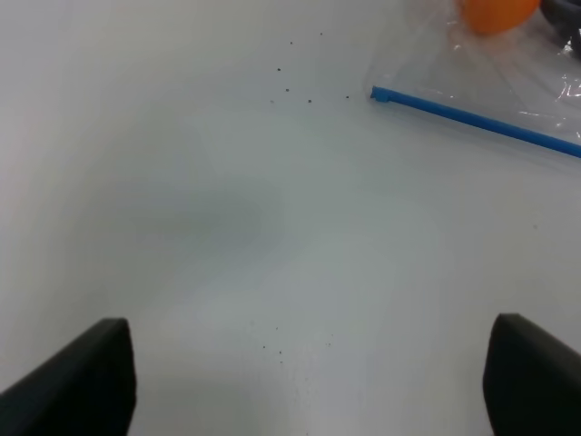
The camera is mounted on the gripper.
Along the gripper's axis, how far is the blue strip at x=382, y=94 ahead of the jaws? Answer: ~378 mm.
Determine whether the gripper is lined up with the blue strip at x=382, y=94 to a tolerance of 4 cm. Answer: No.
